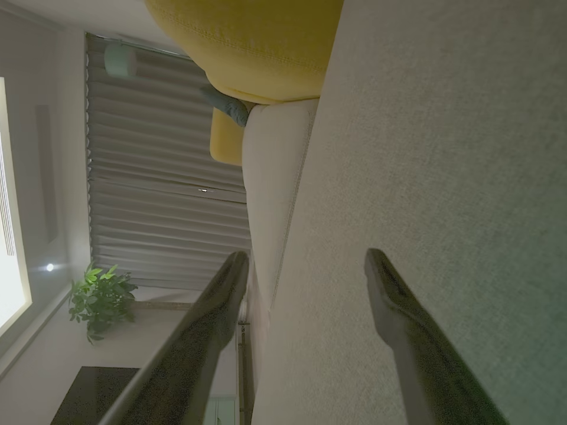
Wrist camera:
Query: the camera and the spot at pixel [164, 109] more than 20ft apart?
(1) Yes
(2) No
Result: 2
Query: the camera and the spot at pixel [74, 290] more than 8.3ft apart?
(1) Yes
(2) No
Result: 1
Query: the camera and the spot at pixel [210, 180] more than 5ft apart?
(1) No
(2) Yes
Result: 2
